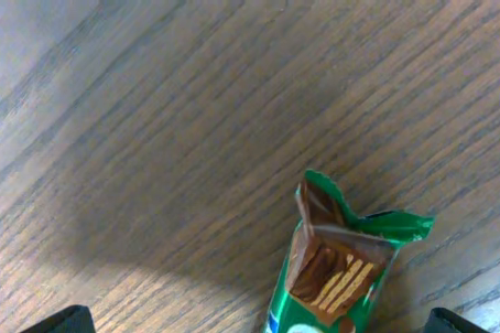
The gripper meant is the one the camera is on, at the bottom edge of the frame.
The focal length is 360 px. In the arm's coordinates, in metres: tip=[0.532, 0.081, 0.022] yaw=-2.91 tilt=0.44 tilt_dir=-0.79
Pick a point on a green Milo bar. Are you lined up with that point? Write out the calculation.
Green Milo bar: pixel (324, 292)
Where the gripper would land: (263, 304)
Gap right in the image ≈ 0.019 m
Gap up in the image ≈ 0.008 m
Image right, in the arm's axes = (cos(yaw), sin(yaw)) = (cos(-2.91), sin(-2.91)) = (-0.973, -0.230)
Image up, in the arm's axes = (-sin(yaw), cos(yaw)) = (0.230, -0.973)
Move = gap right * image right + gap up * image up = 0.019 * (-0.973, -0.230) + 0.008 * (0.230, -0.973) = (-0.017, -0.012) m
Target = tip + move = (0.532, 0.081) + (-0.017, -0.012) = (0.515, 0.069) m
Length of the move = sqrt((-0.017)^2 + (-0.012)^2) = 0.021 m
Lined up (within 0.02 m)? 0.021 >= 0.02, so no
